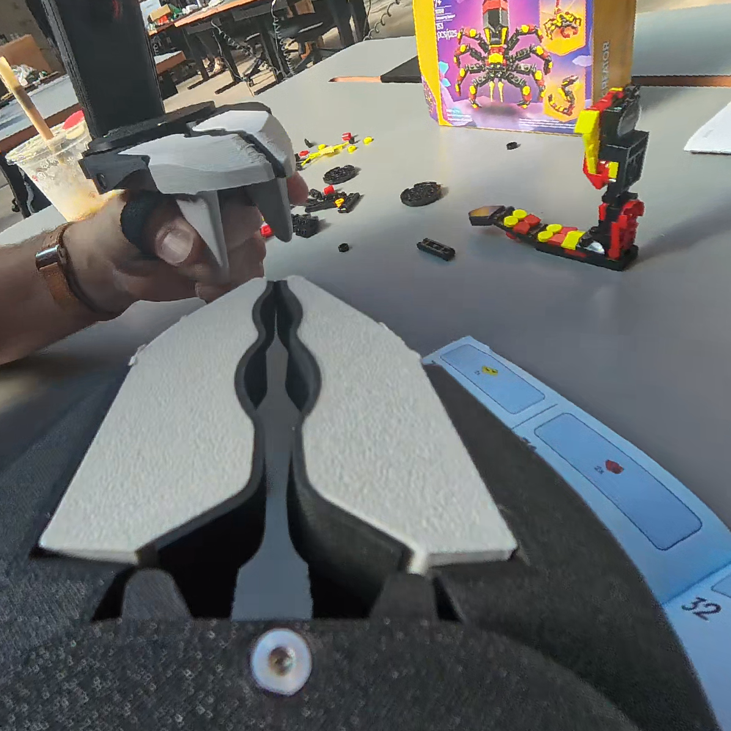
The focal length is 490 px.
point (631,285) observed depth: 27.4cm
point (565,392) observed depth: 23.7cm
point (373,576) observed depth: 7.2cm
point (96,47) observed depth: 21.5cm
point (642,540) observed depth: 17.9cm
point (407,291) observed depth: 31.6cm
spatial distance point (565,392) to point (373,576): 18.6cm
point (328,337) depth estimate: 10.3cm
